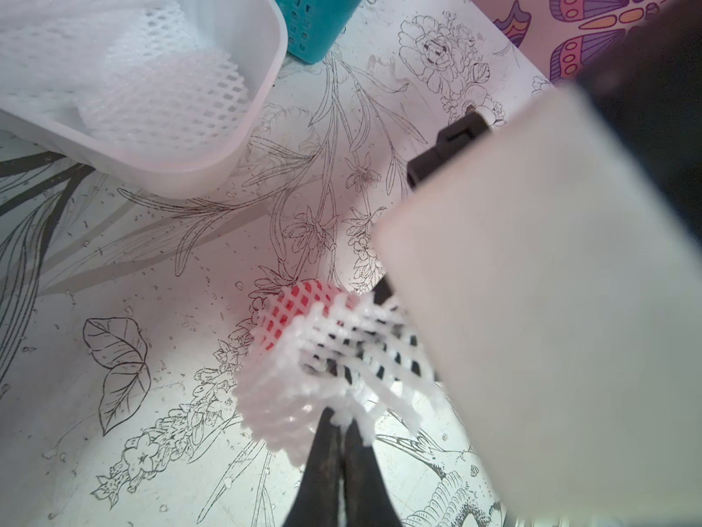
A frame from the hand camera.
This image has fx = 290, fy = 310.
The straight-line distance between the surface at (177, 446) and the surface at (222, 234) is 136 mm.
The straight-line distance between the surface at (442, 424) and the surface at (180, 251) is 246 mm.
The straight-line distance between the surface at (30, 152) and the surface at (9, 256) is 68 mm.
The surface at (9, 256) has a depth from the camera of 175 mm.
The distance between the lens and the surface at (222, 234) is 224 mm.
In this photo, of the surface at (177, 446) and the surface at (442, 424), the more distant one is the surface at (442, 424).
The distance from the camera to the surface at (180, 251) is 211 mm.
